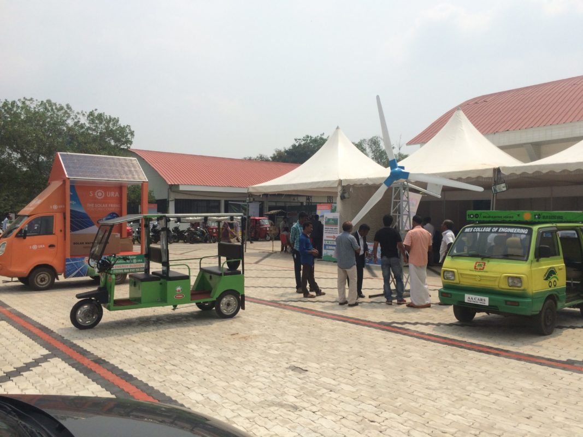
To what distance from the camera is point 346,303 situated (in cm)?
994

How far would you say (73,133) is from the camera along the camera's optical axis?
27531 mm

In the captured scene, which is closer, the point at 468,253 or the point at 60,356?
the point at 60,356

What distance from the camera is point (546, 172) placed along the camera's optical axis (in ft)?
44.5

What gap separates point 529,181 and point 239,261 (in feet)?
43.5

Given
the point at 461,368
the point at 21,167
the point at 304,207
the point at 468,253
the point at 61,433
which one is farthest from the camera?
the point at 304,207

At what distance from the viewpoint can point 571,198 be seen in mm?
19188

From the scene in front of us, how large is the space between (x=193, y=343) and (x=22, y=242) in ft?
22.5

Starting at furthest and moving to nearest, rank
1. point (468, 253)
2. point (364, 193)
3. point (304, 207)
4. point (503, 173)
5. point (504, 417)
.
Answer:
point (304, 207), point (364, 193), point (503, 173), point (468, 253), point (504, 417)

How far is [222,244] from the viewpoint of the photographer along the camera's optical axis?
29.4 ft

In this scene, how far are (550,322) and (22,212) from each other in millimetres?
12043

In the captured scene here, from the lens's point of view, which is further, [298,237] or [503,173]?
[503,173]

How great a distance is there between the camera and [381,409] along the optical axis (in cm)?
454

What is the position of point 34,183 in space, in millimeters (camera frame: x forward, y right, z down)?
(26469, -14461, -1950)

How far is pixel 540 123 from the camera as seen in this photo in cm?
2255

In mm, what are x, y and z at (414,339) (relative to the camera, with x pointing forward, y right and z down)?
(7195, 1878, 1849)

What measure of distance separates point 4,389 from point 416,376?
455cm

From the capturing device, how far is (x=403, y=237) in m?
12.2

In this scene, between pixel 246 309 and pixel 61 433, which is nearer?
pixel 61 433

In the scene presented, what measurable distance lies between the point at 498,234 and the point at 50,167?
26.1 m

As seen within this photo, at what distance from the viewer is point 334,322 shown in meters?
8.30

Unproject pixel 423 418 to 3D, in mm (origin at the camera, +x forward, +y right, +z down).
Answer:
(4336, 1217, 1843)

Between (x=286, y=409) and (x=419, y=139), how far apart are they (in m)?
26.5
